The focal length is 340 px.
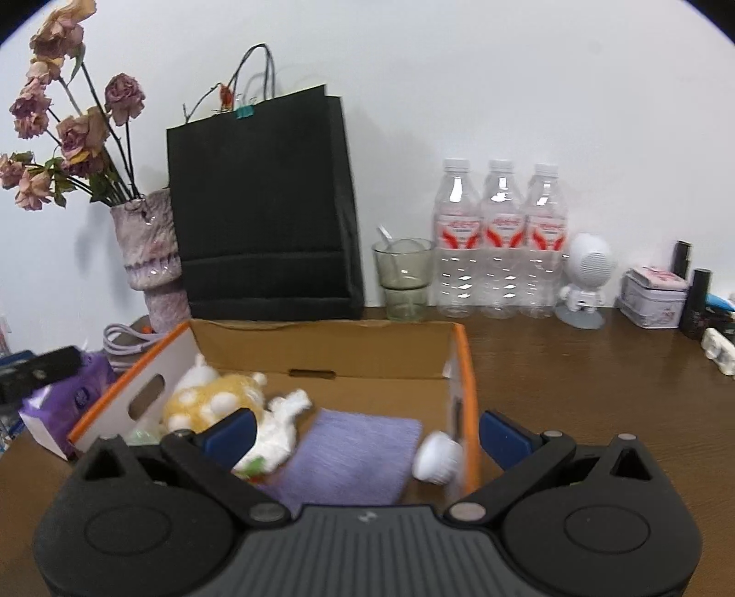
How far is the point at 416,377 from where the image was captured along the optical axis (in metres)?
0.368

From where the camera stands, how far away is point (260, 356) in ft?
1.291

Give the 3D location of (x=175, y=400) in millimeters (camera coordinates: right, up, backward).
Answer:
(-177, -63, -273)

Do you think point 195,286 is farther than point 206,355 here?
Yes

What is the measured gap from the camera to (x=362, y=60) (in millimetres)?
369

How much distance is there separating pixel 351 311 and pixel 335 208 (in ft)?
0.438

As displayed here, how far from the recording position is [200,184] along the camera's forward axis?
38.8 cm

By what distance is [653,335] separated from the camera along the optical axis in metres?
0.394

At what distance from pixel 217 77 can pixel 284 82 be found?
12.4 centimetres

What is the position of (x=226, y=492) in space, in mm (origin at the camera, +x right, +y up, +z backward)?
(-29, -33, -60)

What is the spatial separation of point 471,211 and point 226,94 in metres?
0.378

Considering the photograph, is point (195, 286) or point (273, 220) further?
point (195, 286)

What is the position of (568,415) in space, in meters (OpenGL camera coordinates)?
(0.201, -0.085, -0.294)

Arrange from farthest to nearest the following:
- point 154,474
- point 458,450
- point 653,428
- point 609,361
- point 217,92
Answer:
point 217,92, point 609,361, point 653,428, point 458,450, point 154,474

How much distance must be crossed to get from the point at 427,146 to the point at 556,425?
1.274 ft

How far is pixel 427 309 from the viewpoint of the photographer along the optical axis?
492mm

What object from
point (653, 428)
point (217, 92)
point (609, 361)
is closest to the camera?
point (653, 428)

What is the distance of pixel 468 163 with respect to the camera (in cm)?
39.8

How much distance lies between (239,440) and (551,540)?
4.08 inches

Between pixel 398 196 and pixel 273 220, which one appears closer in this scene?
pixel 273 220

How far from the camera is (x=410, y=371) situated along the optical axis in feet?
1.200

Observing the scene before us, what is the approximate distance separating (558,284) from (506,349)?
0.149m

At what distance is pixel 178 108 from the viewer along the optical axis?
1.390 feet
